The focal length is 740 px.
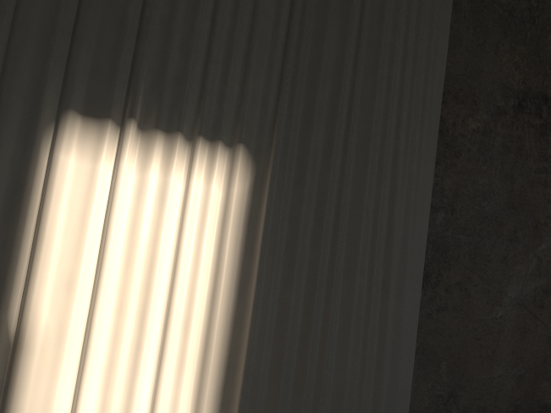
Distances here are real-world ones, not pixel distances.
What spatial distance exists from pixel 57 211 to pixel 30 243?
0.38 metres

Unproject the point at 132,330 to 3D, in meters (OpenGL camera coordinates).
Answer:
(-1.29, -1.11, -6.70)

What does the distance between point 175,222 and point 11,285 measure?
5.10ft

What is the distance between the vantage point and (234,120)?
7.47 m

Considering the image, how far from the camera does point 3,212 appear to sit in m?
6.90

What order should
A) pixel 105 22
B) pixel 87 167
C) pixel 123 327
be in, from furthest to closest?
1. pixel 105 22
2. pixel 87 167
3. pixel 123 327

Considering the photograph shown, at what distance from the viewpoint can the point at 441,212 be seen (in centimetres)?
757

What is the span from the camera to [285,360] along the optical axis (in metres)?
6.72

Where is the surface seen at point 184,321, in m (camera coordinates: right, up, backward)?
(-0.83, -1.04, -6.76)

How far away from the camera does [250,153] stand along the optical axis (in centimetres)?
737

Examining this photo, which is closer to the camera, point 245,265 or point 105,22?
point 245,265

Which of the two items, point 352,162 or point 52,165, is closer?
point 52,165

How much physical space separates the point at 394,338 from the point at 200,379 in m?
1.87

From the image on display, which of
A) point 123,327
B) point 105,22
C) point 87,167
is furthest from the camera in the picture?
point 105,22

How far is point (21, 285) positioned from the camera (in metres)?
6.76

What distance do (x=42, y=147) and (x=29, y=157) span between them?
17 centimetres

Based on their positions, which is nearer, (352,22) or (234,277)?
(234,277)

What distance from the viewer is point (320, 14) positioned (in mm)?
7885

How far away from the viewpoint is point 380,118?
7.63 metres

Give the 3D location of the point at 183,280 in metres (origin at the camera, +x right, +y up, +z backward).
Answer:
(-0.84, -0.68, -6.86)

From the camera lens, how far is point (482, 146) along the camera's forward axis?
309 inches

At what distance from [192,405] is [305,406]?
103cm

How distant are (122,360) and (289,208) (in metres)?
2.12
